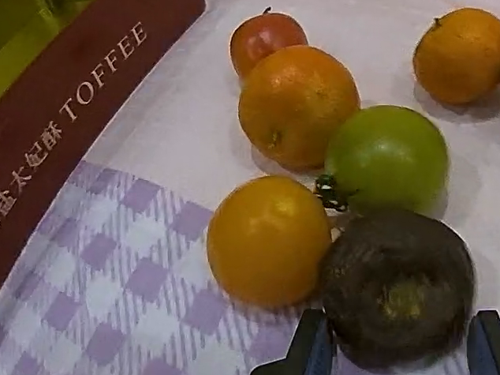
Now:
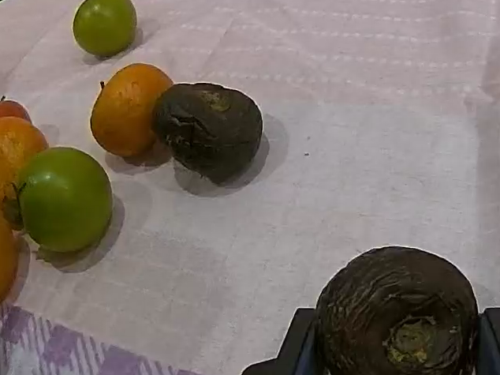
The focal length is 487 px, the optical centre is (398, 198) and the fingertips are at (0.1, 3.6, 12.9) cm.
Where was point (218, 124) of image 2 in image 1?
out of view
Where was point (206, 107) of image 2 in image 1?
out of view
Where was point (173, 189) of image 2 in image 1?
out of view
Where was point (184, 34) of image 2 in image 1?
out of view
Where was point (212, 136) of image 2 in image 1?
out of view
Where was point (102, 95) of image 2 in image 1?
[438, 33]
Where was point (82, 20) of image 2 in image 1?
out of view
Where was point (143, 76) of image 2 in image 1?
[490, 24]
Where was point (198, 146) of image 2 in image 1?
out of view
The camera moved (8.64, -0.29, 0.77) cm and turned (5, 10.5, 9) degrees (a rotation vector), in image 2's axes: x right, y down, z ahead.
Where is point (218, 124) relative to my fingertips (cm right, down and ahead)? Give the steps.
Same point in image 1: out of view, so can't triangulate
Estimated depth ≈ 14.6 cm
Right of the camera ≈ -5.7 cm
Down from the camera ≈ -2.4 cm
From the fingertips = (right, down, depth) − fingertips = (-5.7, -2.4, 14.6) − (0.1, 3.6, 12.9) = (-5.8, -6.0, 1.7) cm
Between the fingers? no
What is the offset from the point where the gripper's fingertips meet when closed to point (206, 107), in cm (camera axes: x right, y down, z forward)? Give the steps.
Same point in image 1: out of view, so can't triangulate
Estimated depth ≈ 14.7 cm
Right of the camera ≈ -6.2 cm
Down from the camera ≈ -2.9 cm
From the fingertips = (right, down, depth) − fingertips = (-6.2, -2.9, 14.7) − (0.1, 3.6, 12.9) = (-6.3, -6.5, 1.8) cm
Between the fingers? no
